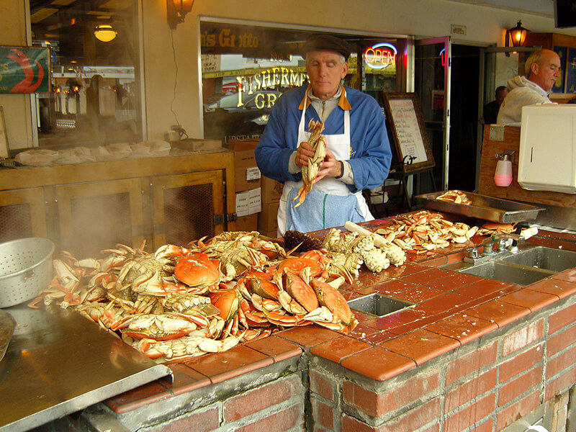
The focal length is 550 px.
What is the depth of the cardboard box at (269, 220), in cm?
627.0
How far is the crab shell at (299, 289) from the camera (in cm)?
200.4
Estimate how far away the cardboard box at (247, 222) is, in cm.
597.3
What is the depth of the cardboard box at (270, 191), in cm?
623.8
